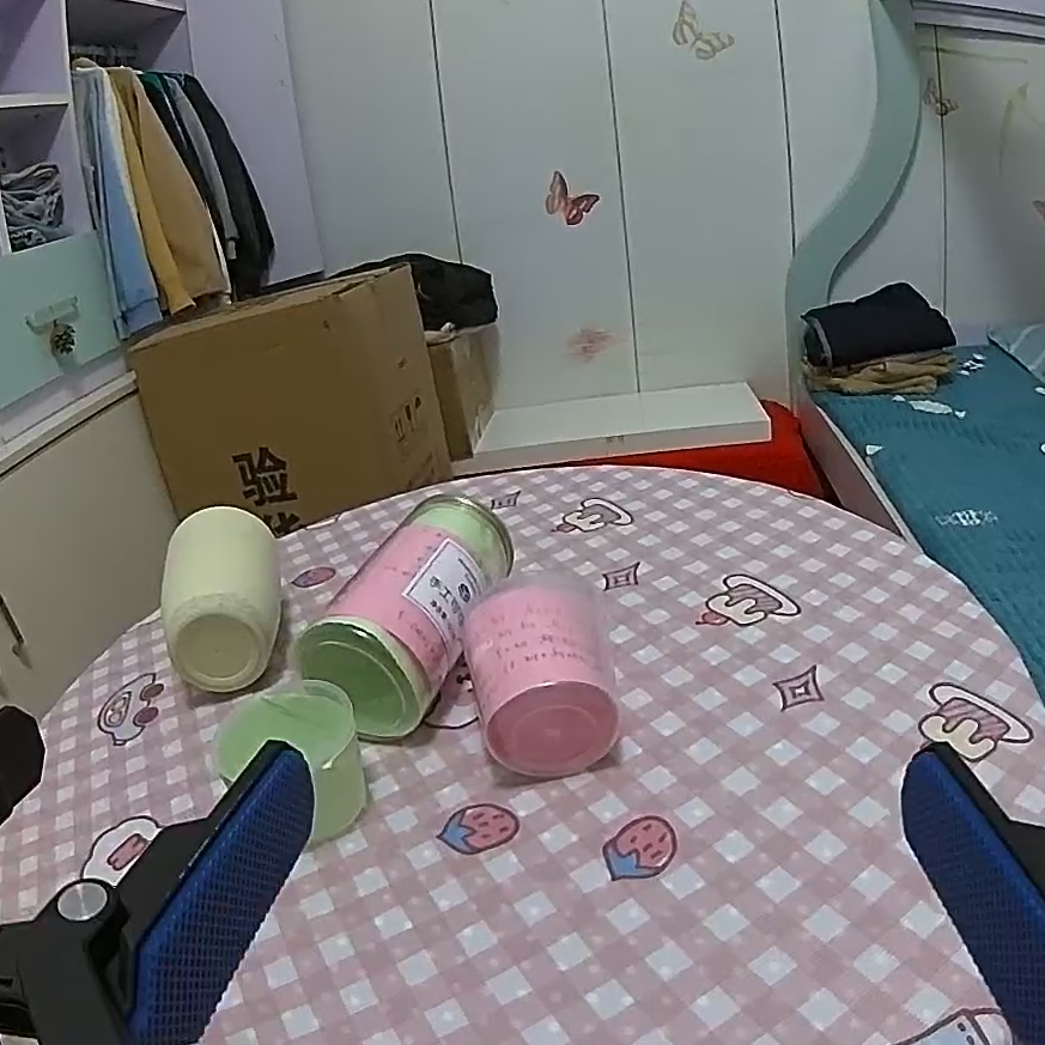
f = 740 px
Width-wise, the pink cup comes in at 0.056 metres.
Taking its longest dimension, the pink cup measures about 0.090 metres.
Along the camera's viewing axis, the pink cup is 0.301 metres out.
